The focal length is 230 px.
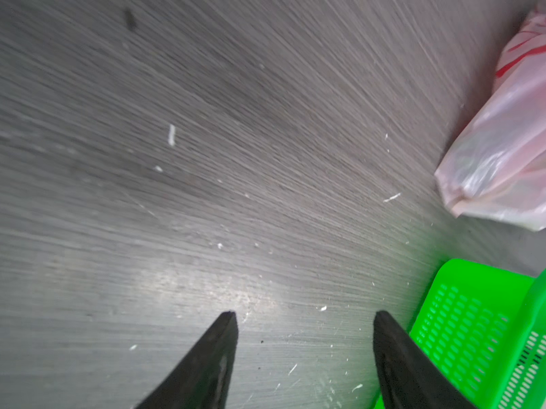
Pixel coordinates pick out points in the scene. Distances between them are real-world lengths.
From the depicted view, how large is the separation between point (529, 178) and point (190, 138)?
1.047 ft

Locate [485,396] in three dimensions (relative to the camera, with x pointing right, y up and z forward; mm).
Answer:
(184, -157, 182)

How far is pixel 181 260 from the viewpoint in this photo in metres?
0.145

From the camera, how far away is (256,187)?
0.495 feet

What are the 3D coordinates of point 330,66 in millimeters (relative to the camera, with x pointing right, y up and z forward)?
(39, 87, 147)

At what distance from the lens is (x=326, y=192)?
0.566 ft

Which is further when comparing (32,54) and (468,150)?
(468,150)

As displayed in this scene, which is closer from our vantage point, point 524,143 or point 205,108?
point 205,108

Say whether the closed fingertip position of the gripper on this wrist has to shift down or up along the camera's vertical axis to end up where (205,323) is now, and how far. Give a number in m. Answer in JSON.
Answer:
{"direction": "down", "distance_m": 0.027}

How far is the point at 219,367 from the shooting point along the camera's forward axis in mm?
80

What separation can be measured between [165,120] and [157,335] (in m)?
0.120

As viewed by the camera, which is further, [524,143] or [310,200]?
[524,143]

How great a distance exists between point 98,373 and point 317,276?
147mm

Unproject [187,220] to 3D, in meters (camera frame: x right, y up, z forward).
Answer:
(-0.048, -0.008, 0.140)

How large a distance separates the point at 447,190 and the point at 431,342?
0.533ft

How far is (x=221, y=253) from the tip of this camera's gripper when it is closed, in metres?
0.074

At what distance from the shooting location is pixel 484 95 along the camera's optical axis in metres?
0.219

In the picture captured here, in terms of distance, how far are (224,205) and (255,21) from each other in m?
0.099

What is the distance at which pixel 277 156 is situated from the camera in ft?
0.493

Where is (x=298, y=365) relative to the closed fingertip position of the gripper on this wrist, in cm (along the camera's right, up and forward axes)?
(1.2, -8.9, 11.4)

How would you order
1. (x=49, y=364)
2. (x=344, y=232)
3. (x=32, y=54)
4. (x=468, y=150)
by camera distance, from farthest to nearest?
(x=468, y=150) > (x=344, y=232) > (x=49, y=364) > (x=32, y=54)

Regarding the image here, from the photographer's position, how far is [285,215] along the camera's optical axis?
0.164 metres

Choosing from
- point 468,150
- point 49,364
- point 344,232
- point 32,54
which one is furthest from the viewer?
point 468,150

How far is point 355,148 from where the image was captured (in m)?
0.172

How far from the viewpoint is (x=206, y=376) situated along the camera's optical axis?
7.0 centimetres

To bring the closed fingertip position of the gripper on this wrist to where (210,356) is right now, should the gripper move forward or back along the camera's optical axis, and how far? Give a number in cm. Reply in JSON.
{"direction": "back", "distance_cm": 2.3}

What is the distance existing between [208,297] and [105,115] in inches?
4.36
